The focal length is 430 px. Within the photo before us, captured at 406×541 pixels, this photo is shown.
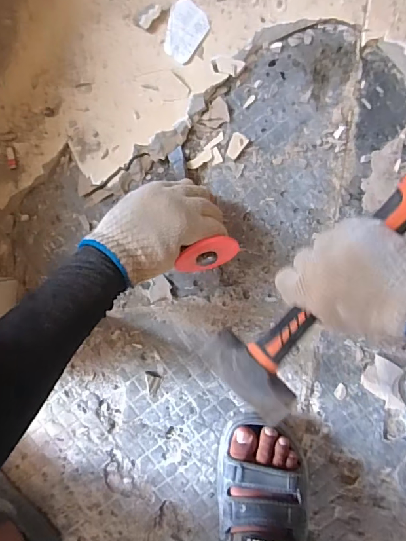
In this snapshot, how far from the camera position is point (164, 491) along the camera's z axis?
565mm

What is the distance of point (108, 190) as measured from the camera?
551mm

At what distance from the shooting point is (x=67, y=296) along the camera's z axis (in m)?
0.364

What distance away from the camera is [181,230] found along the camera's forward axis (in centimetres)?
43.2

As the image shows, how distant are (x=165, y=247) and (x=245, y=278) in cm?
16.3

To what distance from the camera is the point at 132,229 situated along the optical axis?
42.9 centimetres

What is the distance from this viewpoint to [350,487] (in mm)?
558

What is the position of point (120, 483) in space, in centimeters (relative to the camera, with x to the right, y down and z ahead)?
(-11.1, 28.5, 56.9)

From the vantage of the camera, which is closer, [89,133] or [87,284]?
[87,284]

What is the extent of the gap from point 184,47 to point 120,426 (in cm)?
50.0

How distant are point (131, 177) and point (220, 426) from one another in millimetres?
347

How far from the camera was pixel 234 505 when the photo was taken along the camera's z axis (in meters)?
0.503

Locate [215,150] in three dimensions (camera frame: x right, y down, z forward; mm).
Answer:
(16, -157, 555)

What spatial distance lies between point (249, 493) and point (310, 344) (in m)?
0.196

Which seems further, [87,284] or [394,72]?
[394,72]

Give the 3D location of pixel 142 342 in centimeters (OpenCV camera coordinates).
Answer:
(-8.0, 9.5, 56.1)

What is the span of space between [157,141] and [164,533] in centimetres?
51.6

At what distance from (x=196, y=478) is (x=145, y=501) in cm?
7.6

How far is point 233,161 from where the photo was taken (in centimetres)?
55.3

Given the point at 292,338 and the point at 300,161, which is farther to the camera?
the point at 300,161

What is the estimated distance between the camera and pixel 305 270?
390mm
